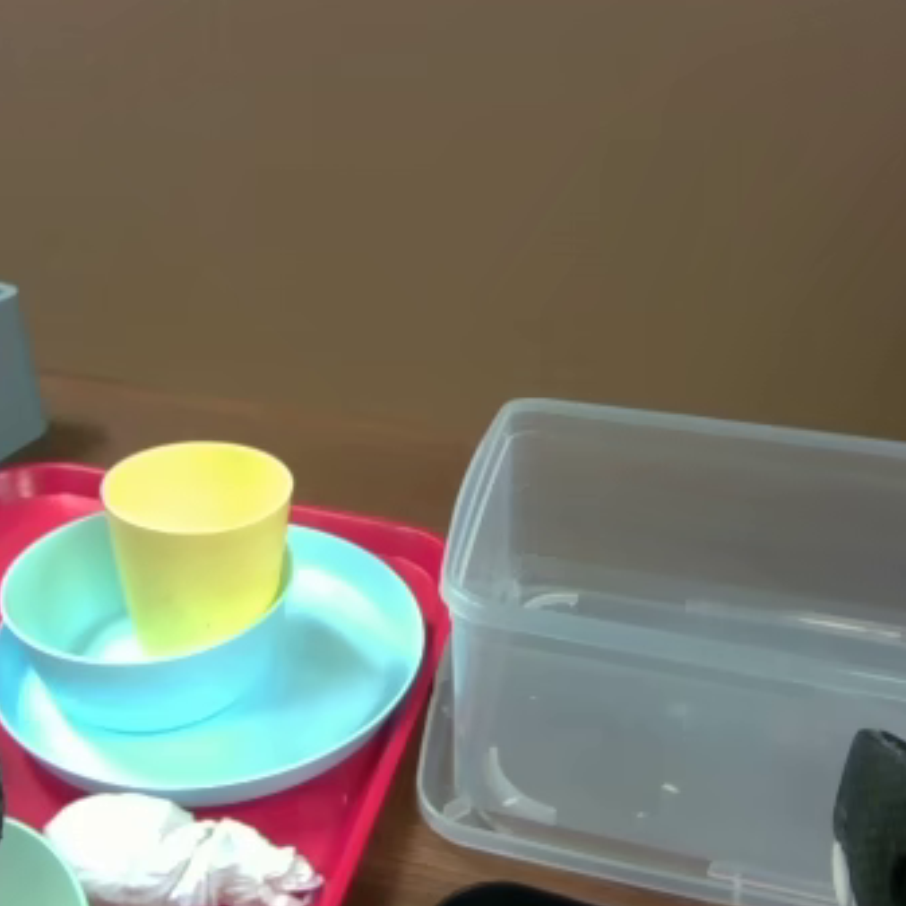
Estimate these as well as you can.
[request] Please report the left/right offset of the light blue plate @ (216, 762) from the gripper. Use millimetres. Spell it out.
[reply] Left seventy-nine millimetres.
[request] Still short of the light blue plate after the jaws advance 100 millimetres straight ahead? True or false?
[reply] True.
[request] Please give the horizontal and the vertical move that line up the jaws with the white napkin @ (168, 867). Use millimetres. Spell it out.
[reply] Left seventy-seven millimetres, down one hundred fifty-five millimetres.
